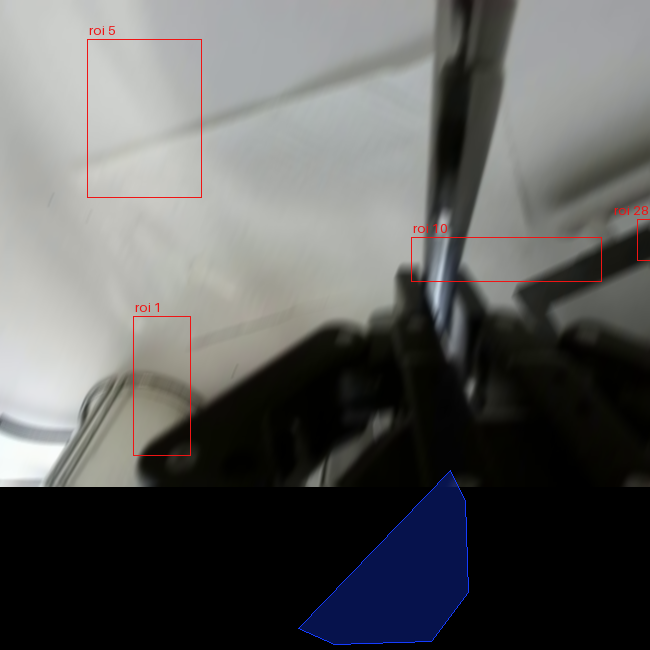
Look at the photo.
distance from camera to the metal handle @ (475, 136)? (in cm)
11.9
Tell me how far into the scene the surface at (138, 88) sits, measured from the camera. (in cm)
31.8
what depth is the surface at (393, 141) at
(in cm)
31.7
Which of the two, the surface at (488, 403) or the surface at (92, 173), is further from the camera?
surface at (92, 173)
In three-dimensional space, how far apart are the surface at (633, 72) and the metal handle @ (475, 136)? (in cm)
23.4
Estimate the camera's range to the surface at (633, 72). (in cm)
28.7
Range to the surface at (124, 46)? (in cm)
30.7
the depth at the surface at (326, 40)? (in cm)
29.4
